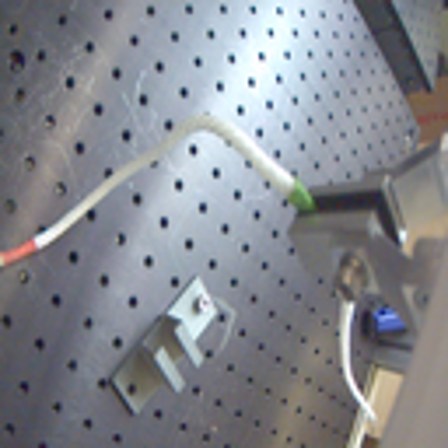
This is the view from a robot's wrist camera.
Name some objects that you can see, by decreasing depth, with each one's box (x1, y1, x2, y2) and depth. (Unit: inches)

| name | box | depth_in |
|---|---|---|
| brown cardboard box | [410, 77, 448, 144] | 42.5 |
| silver metal bracket | [112, 276, 217, 413] | 10.2 |

